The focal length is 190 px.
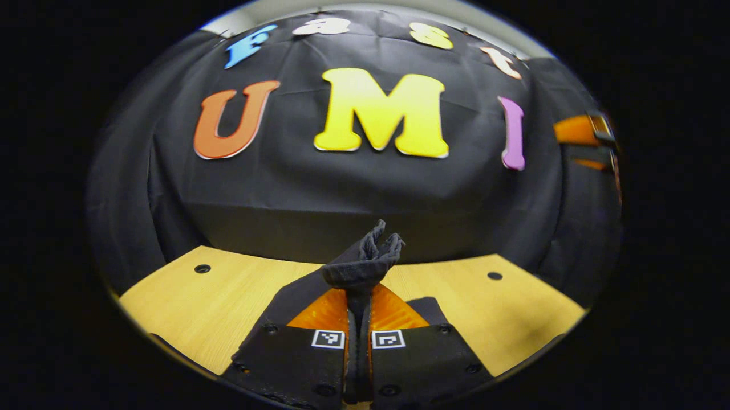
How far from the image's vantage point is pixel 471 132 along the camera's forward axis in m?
0.449

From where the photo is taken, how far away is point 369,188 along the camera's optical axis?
1.465ft

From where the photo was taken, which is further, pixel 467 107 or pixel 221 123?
pixel 467 107

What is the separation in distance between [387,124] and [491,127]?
0.379m

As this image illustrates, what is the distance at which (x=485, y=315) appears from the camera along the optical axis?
0.801ft

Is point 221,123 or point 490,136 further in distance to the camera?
point 490,136

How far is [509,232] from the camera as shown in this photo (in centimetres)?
48.8

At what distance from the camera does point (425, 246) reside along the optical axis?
52.6 cm

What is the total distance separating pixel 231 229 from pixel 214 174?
7.66 inches

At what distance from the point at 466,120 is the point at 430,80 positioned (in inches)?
7.14

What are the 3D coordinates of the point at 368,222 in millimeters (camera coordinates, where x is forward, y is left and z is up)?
(471, -8, -45)

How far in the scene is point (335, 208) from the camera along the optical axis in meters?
0.450

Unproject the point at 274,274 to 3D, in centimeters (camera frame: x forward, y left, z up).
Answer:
(40.8, 23.9, -20.3)

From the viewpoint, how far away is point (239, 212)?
0.429m

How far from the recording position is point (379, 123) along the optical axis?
0.417 m

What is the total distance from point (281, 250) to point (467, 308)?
51.2cm

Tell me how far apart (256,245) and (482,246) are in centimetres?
75.4

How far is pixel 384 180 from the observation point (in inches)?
17.55

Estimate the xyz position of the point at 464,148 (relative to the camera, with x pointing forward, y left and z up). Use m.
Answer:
(0.455, -0.292, 0.194)

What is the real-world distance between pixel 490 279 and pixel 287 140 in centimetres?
68.0
